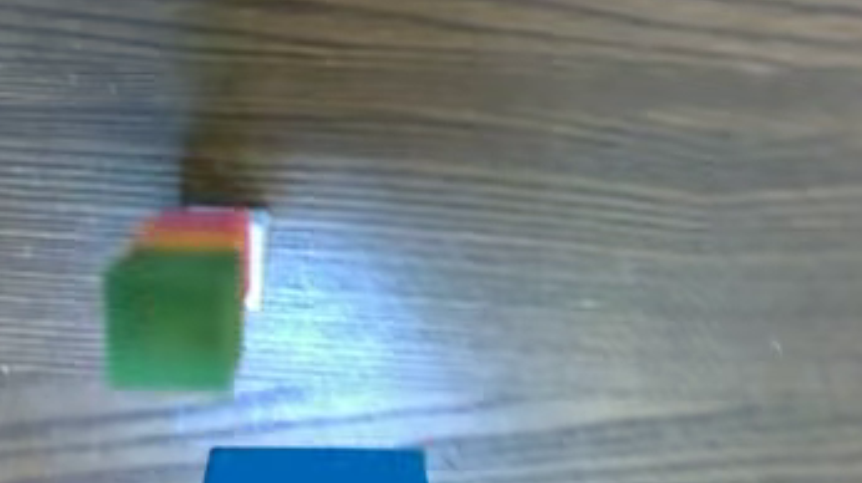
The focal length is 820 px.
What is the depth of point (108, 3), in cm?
25.1
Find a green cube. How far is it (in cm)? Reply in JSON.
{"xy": [173, 290], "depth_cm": 18.5}
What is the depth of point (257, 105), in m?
0.256
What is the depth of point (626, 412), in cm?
27.7
